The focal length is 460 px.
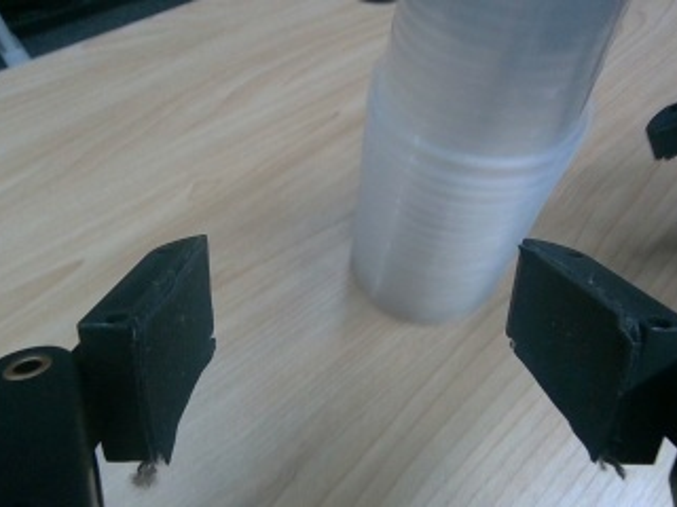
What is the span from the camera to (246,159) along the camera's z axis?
0.270 m

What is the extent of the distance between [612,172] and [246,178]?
8.41 inches

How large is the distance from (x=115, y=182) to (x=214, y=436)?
15.8 centimetres

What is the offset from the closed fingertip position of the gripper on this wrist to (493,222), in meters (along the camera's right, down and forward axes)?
(0.046, -0.018, 0.039)

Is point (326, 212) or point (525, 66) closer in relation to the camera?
point (525, 66)

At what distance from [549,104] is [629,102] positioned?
0.242 meters

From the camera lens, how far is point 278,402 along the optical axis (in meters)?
0.187

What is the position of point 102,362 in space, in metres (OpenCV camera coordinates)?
(-0.035, 0.016, 0.066)

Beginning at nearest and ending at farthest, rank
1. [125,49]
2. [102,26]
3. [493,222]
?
[493,222] < [125,49] < [102,26]

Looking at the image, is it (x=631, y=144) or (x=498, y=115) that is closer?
(x=498, y=115)

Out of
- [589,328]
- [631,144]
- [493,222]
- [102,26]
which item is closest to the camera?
[589,328]

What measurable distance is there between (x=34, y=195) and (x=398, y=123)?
0.217 metres

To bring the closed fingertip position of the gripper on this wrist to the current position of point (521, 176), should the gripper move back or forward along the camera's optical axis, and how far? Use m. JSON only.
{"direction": "forward", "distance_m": 0.026}

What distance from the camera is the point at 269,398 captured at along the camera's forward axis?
188mm

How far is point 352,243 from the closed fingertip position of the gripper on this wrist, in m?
0.106

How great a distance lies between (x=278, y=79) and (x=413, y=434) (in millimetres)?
247

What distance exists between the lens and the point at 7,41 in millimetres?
1271

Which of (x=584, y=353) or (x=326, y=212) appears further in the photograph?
(x=326, y=212)

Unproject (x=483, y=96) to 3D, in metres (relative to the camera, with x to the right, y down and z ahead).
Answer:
(0.038, -0.041, 0.121)

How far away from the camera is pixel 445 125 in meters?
0.130

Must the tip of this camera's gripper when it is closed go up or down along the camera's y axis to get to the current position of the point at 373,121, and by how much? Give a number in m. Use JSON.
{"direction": "up", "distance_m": 0.051}

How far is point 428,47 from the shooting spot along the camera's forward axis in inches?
4.76

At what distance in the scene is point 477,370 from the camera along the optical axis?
0.651ft

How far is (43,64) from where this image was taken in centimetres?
32.2

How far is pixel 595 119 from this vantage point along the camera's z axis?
0.303 m

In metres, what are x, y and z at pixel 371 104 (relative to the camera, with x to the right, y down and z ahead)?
(0.011, -0.049, 0.151)

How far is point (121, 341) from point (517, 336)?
0.078 meters
